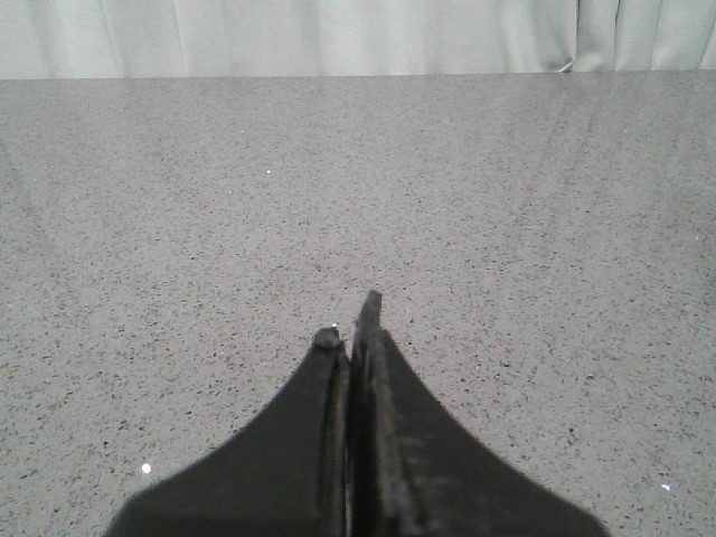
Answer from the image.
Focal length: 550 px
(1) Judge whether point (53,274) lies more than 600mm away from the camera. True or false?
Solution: False.
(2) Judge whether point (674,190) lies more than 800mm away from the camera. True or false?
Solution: False.
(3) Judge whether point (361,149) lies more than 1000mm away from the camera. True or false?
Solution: False.
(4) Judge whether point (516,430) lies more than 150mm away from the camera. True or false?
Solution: True.
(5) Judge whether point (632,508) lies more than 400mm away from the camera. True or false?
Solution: False.
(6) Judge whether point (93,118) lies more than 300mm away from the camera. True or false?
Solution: True.
